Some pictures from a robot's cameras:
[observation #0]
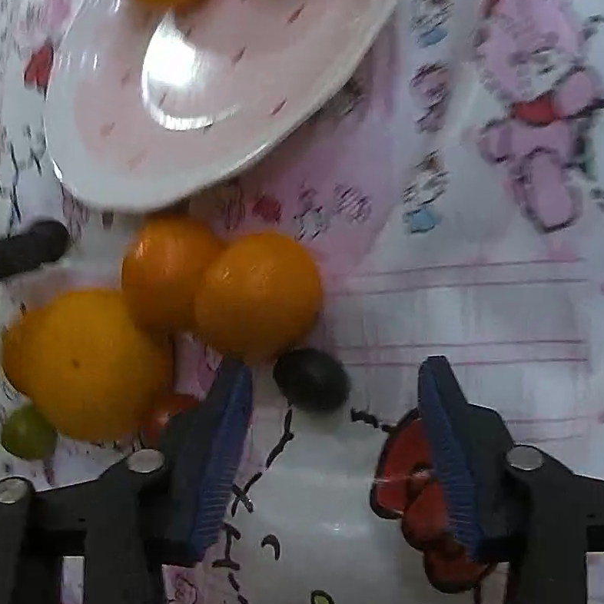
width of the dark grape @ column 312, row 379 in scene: 2.5 centimetres.
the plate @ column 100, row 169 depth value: 19.5 centimetres.
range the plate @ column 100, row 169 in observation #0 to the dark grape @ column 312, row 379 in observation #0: 13.7 centimetres.
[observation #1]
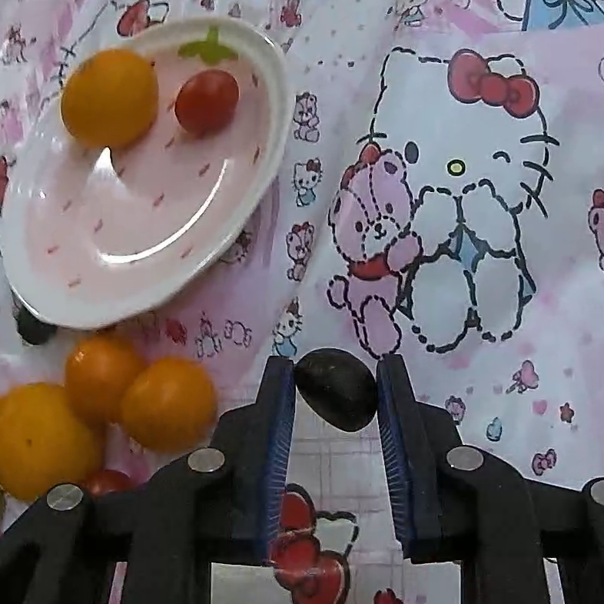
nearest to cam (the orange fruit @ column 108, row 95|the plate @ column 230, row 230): The plate.
